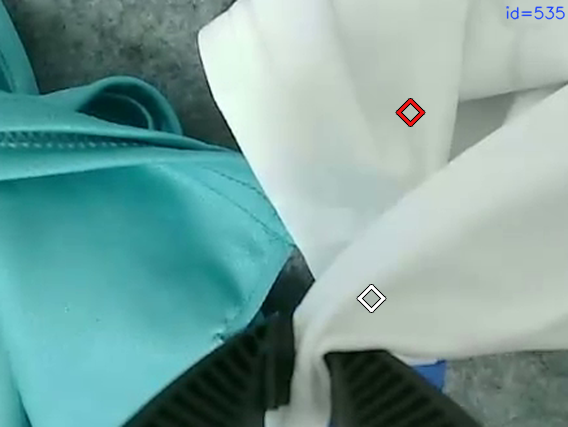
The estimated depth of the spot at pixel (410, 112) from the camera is 14.8 cm.
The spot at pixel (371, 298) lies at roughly 12.9 cm from the camera.
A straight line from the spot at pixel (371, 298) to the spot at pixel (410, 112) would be 5.0 cm long.
